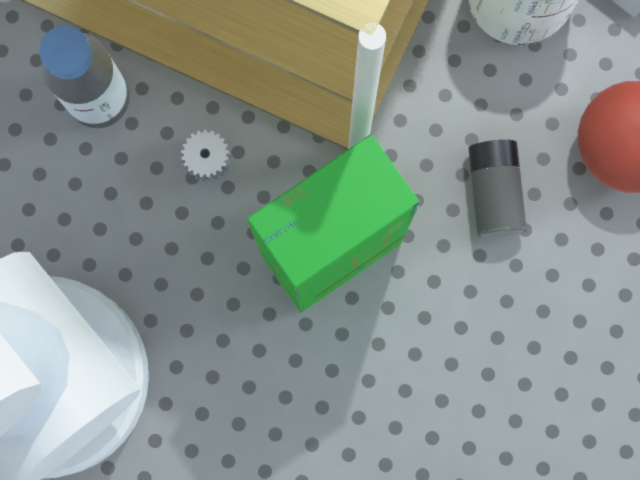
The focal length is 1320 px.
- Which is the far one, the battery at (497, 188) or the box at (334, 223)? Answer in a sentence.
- Of the battery at (497, 188) and the box at (334, 223), the camera is farther from the battery.
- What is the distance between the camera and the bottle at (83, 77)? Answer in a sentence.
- The depth of the bottle at (83, 77) is 31.9 in.
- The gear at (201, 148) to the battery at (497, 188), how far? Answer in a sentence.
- The distance from the gear at (201, 148) to the battery at (497, 188) is 7.9 in.
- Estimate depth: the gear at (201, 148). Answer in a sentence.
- The gear at (201, 148) has a depth from the camera of 35.0 in.
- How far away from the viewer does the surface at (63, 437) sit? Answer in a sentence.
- The surface at (63, 437) is at a depth of 29.1 in.
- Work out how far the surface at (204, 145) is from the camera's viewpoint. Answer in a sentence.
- Relative to the camera, the surface at (204, 145) sits at a depth of 35.0 in.
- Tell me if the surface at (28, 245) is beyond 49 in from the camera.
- nope
